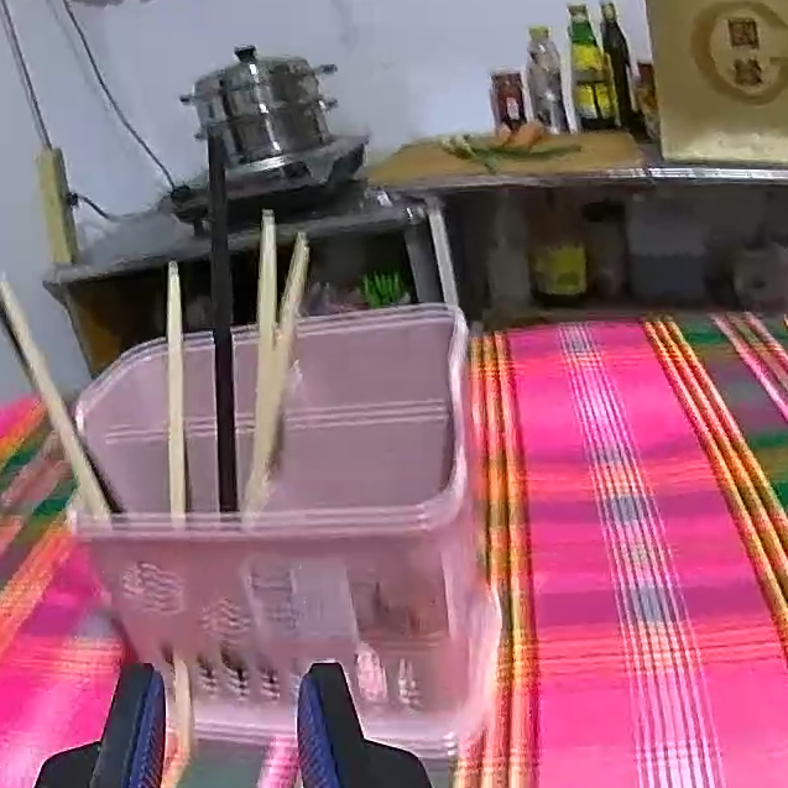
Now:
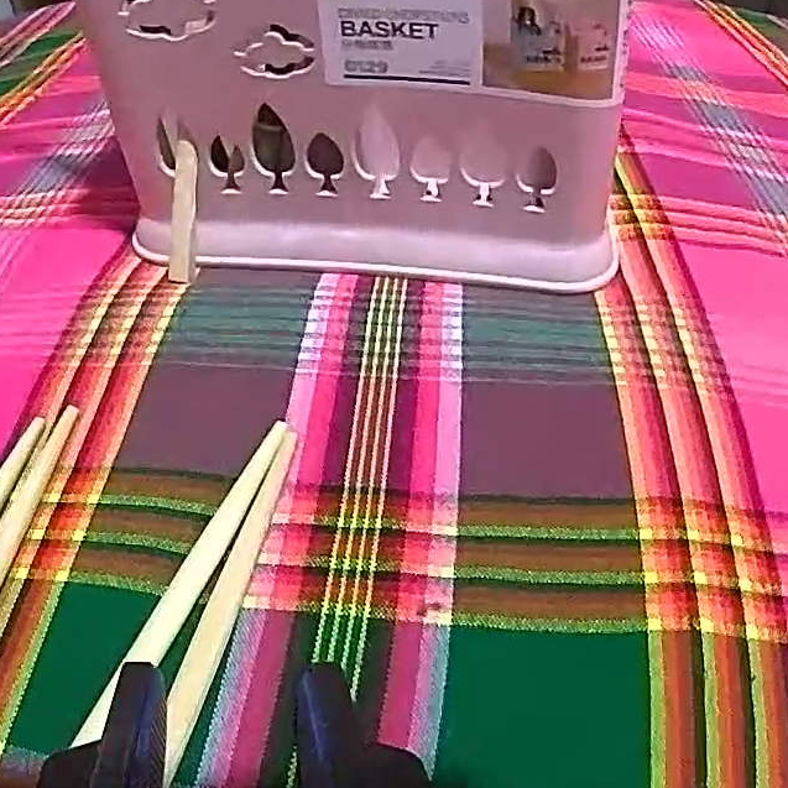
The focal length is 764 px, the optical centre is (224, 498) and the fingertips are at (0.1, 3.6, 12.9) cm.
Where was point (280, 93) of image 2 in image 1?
[233, 638]
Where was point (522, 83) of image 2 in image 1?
[386, 636]
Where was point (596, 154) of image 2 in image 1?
[447, 668]
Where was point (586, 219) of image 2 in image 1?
[449, 703]
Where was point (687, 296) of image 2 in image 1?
[527, 743]
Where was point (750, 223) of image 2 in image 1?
[609, 647]
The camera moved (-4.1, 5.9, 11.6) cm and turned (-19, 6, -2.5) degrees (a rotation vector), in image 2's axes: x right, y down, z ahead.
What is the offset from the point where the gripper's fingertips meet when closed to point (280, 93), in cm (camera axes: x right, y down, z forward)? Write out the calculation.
Match in image 1: (233, 638)
Lens distortion: too large to triangulate
Depth ≈ 17.2 cm
Right of the camera ≈ 1.4 cm
Down from the camera ≈ -10.2 cm
From the fingertips = (right, down, depth) − fingertips = (1.4, -10.2, 17.2) − (0.1, 3.6, 12.9) = (1.3, -13.8, 4.3) cm
Between the fingers? no
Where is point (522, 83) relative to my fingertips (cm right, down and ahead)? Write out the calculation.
Match in image 1: (386, 636)
Lens distortion: too large to triangulate
Depth ≈ 14.8 cm
Right of the camera ≈ 6.9 cm
Down from the camera ≈ -9.6 cm
From the fingertips = (right, down, depth) − fingertips = (6.9, -9.6, 14.8) − (0.1, 3.6, 12.9) = (6.8, -13.2, 1.9) cm
Between the fingers? no
